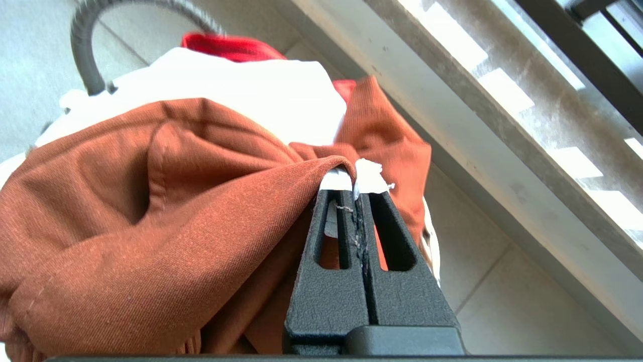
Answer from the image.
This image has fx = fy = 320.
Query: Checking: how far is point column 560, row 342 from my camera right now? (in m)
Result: 0.689 m
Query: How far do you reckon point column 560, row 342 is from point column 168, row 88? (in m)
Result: 0.863 m
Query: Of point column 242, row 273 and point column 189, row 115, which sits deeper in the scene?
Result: point column 189, row 115
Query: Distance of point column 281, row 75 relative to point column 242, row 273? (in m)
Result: 0.140 m
